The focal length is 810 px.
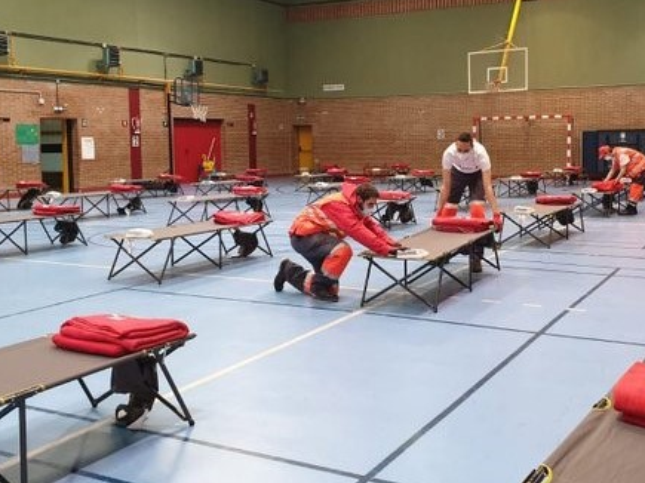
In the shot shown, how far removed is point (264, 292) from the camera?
8.83 meters

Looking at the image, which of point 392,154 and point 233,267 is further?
point 392,154

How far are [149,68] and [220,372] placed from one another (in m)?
22.4

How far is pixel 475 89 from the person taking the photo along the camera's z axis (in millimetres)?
29170

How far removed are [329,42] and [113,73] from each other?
971 cm

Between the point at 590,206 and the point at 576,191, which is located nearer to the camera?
the point at 590,206

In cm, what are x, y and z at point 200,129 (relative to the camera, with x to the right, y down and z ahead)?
(-426, -395, 2915)

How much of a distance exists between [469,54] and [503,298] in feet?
73.9

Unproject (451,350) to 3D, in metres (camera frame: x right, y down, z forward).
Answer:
(0.99, 0.84, 6.19)

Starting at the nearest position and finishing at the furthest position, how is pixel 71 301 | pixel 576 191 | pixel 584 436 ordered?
pixel 584 436, pixel 71 301, pixel 576 191

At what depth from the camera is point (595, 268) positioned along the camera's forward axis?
31.8ft

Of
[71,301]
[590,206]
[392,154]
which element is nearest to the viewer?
[71,301]

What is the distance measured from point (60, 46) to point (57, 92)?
4.32 ft

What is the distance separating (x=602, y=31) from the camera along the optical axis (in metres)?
26.4

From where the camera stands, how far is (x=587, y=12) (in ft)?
87.2

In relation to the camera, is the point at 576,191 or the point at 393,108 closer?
the point at 576,191

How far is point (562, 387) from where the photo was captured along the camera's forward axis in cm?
517

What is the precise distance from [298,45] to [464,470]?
3033 centimetres

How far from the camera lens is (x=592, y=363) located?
18.6 feet

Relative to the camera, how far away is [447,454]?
4.16 metres

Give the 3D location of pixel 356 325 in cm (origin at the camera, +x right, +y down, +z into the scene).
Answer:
(30, 74, 715)

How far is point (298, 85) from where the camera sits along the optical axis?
3313cm

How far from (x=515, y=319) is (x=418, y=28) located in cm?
2446
